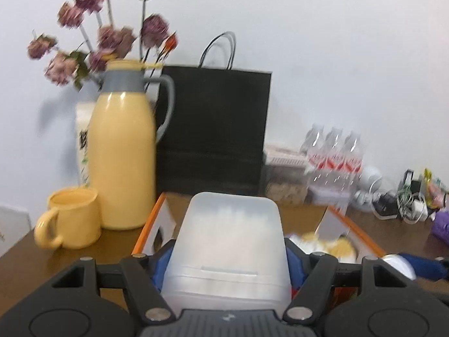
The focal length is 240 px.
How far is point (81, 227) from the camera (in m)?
0.341
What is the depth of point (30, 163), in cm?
63.6
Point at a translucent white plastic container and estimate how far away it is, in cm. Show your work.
Location: (231, 246)
Opposite edges: (172, 253), (285, 252)
Size in pixels = sqrt((285 - 172)^2 + (253 - 252)^2) = 113 px
Physical size ≈ 5.7 cm
Distance = focal length * physical size / size in pixels = 240 * 5.7 / 113 = 12.1 cm
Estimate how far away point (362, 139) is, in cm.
67.0
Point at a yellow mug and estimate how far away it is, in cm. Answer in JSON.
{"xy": [73, 217], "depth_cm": 32.7}
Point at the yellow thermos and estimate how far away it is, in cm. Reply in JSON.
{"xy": [123, 162], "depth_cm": 39.7}
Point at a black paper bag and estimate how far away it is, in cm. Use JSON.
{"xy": [215, 129], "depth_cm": 53.9}
